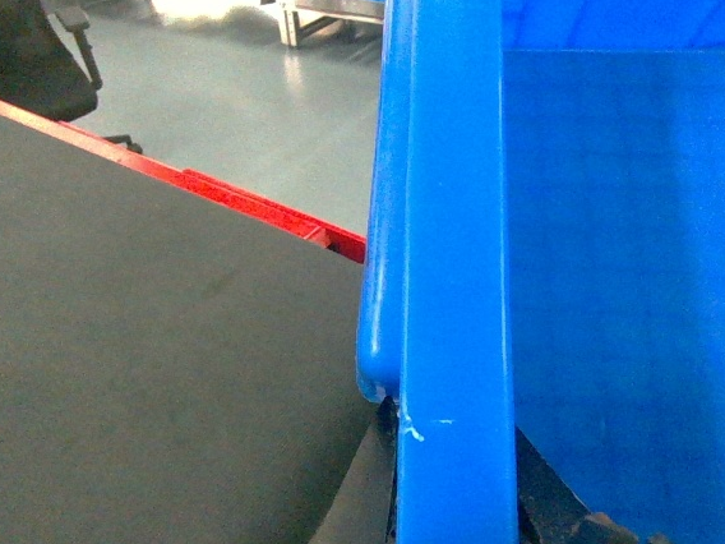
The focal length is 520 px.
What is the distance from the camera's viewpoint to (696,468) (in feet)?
0.675

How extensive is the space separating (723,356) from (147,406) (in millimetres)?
384

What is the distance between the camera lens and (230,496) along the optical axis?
1.152ft

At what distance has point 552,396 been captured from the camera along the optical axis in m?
0.223

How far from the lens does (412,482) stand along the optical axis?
0.209 feet

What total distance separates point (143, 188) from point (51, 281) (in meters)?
0.154

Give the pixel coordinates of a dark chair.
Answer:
[26, 50]

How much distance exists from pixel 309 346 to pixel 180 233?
0.707ft

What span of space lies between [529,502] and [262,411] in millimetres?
354

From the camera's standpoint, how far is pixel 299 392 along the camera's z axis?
413mm

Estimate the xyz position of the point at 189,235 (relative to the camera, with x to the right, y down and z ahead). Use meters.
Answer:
(-0.182, -0.038, 0.557)

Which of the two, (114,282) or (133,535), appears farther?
(114,282)

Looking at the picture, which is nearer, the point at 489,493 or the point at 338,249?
the point at 489,493

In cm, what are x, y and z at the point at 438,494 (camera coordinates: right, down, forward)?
(0.9, 2.8, 6.3)

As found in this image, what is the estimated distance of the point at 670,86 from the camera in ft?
0.871

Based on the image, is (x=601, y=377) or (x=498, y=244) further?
(x=601, y=377)

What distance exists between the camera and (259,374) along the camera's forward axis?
42.8cm

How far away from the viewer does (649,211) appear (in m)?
0.243
